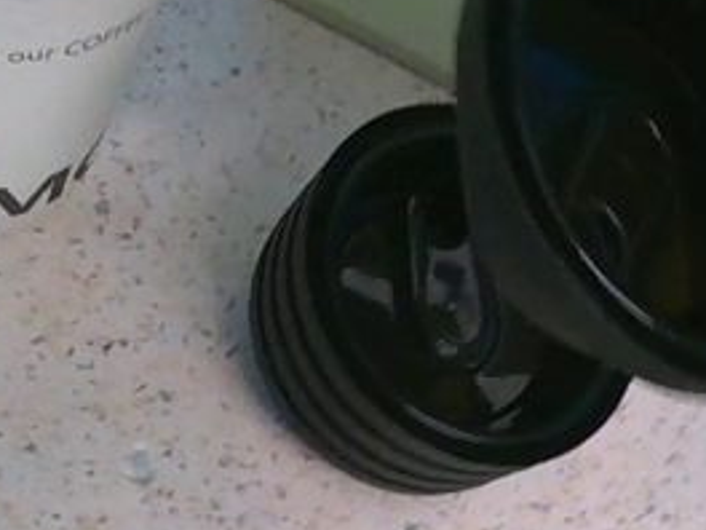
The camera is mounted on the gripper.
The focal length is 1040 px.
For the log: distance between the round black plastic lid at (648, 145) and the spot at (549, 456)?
2.9 inches
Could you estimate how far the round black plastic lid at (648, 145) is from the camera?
8.3 inches
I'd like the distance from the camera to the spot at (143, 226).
11.1 inches
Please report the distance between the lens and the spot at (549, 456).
9.3 inches
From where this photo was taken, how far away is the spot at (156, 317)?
10.7 inches
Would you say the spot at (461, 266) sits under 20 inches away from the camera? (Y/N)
Y
